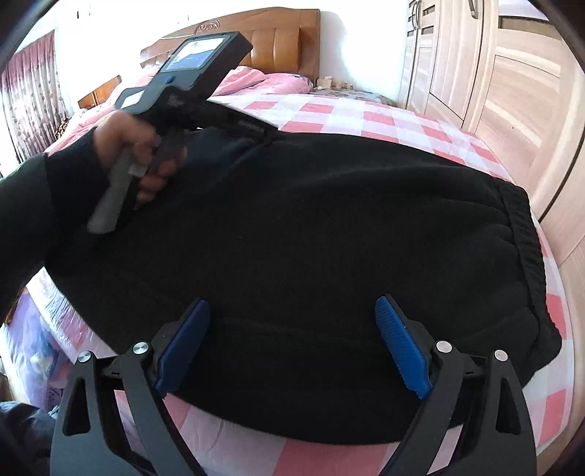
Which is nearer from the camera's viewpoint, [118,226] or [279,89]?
[118,226]

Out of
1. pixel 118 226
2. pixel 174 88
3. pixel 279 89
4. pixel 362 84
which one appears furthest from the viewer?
pixel 362 84

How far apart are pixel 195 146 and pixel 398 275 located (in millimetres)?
238

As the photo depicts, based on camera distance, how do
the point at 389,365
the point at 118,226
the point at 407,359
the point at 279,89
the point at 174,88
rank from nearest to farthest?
the point at 407,359, the point at 389,365, the point at 174,88, the point at 118,226, the point at 279,89

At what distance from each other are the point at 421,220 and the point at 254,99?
1.416 feet

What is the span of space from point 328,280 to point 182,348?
8.2 cm

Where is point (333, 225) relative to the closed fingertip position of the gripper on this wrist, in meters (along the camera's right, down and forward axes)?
(0.024, -0.048, 0.015)

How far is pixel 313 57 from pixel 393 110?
4.378 feet

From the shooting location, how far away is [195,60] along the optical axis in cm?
12.5

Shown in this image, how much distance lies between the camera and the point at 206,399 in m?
0.088

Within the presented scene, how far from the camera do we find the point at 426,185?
155 millimetres

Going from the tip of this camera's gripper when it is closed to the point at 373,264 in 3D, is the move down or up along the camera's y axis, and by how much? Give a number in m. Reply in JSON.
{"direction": "up", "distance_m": 0.024}

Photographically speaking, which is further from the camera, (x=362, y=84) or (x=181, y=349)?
(x=362, y=84)

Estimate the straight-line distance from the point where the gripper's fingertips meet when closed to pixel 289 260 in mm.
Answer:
27

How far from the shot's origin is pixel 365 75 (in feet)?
4.102

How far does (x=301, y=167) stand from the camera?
0.606 ft

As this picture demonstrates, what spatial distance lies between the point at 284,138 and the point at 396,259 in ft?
0.540

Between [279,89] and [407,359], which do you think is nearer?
[407,359]

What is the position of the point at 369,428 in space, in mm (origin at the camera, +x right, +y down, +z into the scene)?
(36, 87, 76)

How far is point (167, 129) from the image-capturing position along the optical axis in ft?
0.463

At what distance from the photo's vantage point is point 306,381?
9.2 cm

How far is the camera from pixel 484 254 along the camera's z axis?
0.390 feet

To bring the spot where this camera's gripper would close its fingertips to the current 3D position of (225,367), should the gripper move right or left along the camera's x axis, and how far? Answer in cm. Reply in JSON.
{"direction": "left", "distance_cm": 3.5}

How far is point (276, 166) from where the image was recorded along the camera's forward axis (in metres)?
0.187

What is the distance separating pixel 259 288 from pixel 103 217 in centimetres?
14.4

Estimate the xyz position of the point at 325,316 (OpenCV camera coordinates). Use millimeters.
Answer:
(16, 37, 111)

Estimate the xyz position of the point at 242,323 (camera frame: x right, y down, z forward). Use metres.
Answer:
(-0.026, 0.041, 0.110)
